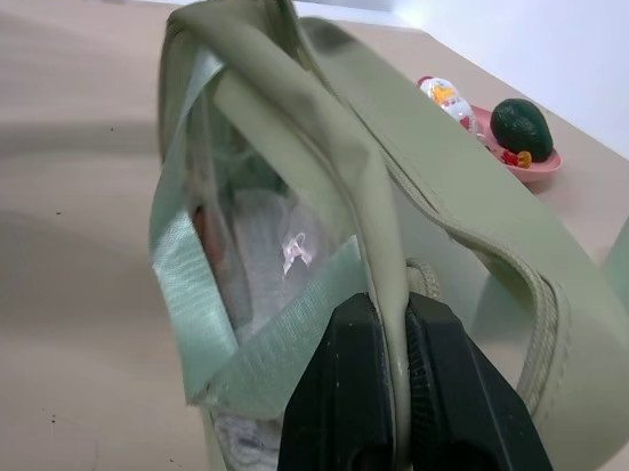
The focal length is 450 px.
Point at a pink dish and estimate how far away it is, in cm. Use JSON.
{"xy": [539, 170], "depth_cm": 51.7}
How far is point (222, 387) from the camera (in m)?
0.12
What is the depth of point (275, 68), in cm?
14.0
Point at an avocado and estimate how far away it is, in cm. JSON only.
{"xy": [519, 127], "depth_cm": 53.3}
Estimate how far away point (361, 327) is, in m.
0.08
